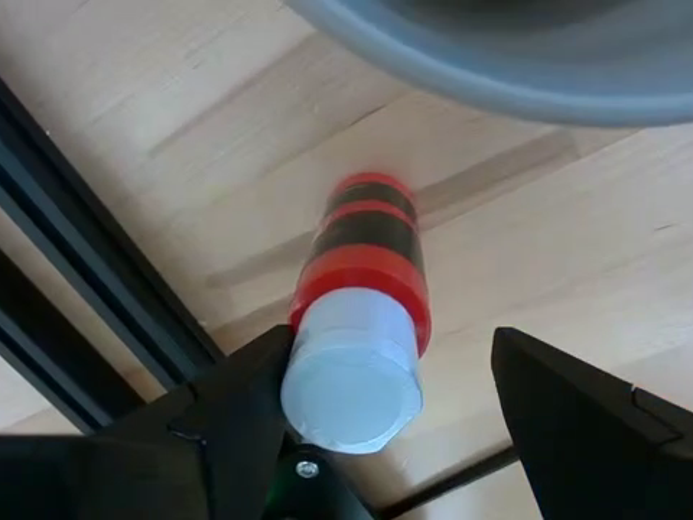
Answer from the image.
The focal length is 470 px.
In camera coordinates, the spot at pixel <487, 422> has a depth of 9 inches.
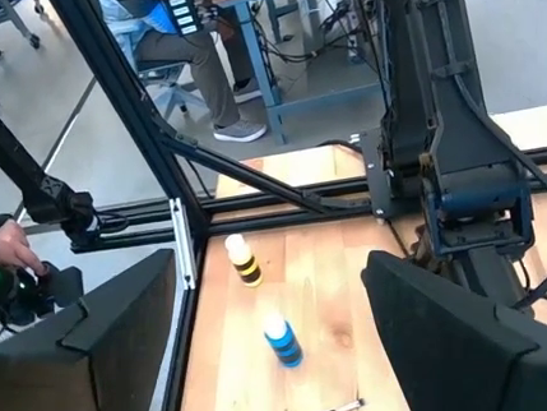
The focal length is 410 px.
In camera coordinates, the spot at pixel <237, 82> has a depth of 91 inches.
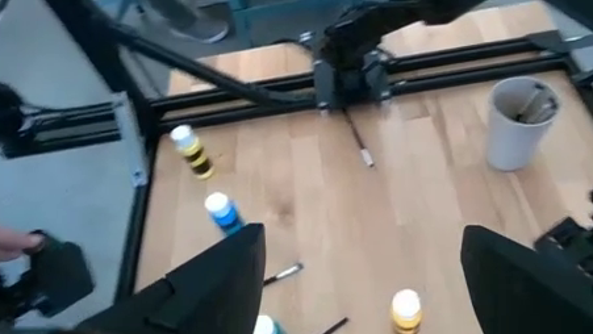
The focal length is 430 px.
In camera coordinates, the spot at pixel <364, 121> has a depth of 28 inches.
